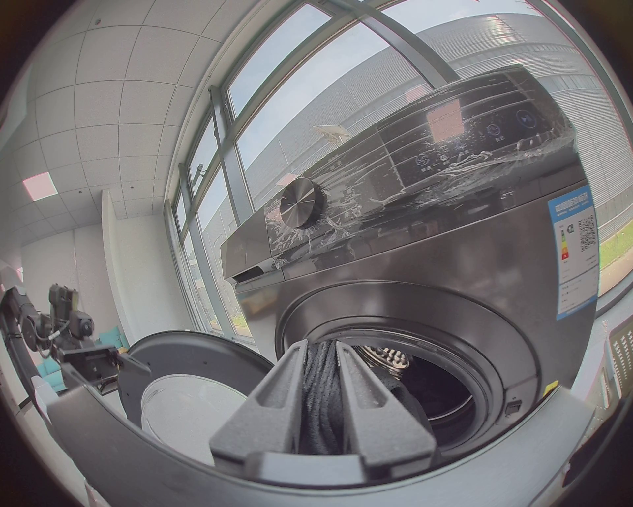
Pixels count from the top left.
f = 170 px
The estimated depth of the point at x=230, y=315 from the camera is 7.3 ft.
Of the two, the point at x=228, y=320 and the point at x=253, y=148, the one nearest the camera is the point at x=253, y=148.
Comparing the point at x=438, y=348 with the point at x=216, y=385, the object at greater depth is the point at x=216, y=385.
